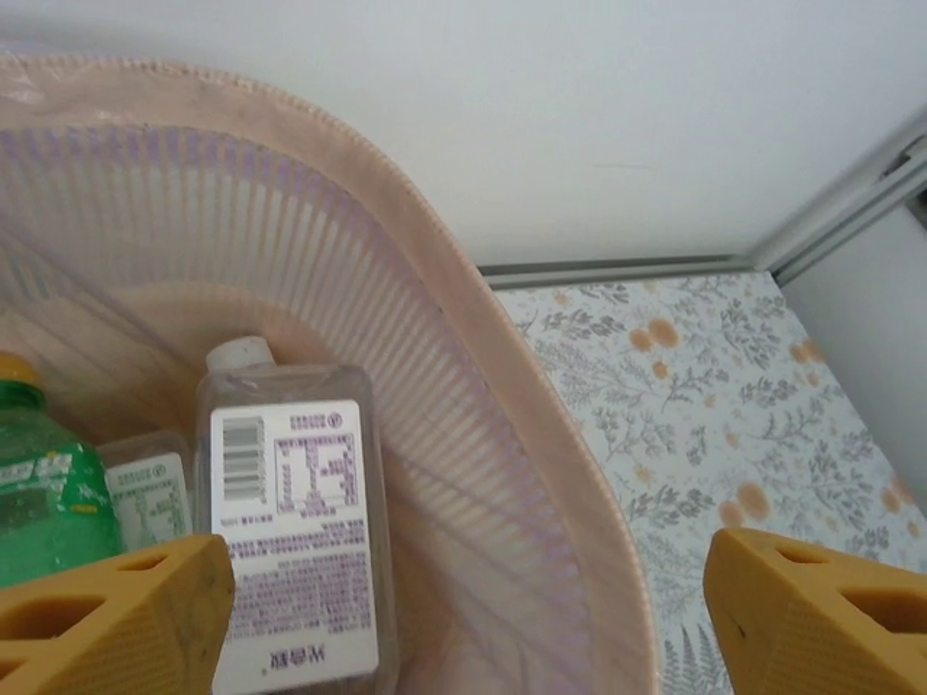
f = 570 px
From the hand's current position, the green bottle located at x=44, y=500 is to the left.
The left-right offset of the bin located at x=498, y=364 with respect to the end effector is 1.1cm right.
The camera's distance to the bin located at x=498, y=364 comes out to 19.0cm.
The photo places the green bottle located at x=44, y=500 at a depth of 18.8cm.
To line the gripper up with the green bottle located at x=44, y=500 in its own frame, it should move 14.0cm left and 5.5cm down.
